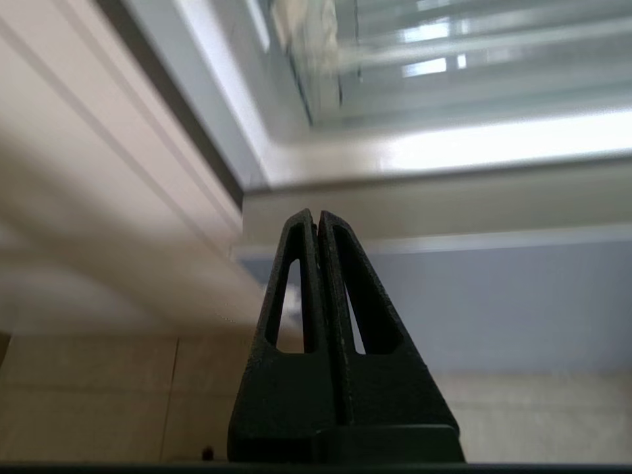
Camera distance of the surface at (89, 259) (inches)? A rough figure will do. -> 26 inches
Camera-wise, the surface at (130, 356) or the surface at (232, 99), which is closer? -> the surface at (232, 99)
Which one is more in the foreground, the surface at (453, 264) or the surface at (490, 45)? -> the surface at (490, 45)
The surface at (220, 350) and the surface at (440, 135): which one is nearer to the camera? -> the surface at (440, 135)
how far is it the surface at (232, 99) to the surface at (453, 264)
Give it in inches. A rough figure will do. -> 10 inches
